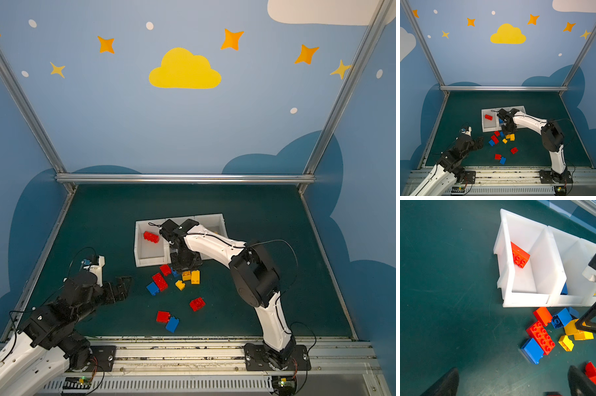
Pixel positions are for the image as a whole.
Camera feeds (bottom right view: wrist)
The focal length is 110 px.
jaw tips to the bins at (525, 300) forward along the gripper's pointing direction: 14.4 cm
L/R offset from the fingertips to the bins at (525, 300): 2.9 cm to the right
